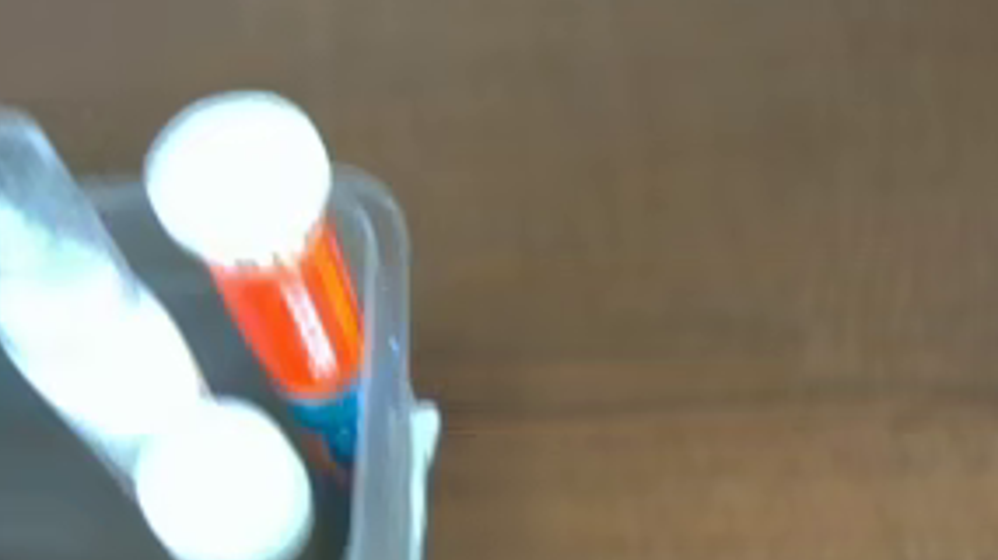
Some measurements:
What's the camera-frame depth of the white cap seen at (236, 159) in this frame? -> The range from the camera to the white cap seen at (236, 159) is 22.0 cm.
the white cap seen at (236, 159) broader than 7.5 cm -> nope
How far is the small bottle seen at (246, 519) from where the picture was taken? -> In camera coordinates, the small bottle seen at (246, 519) has a depth of 21.1 cm.
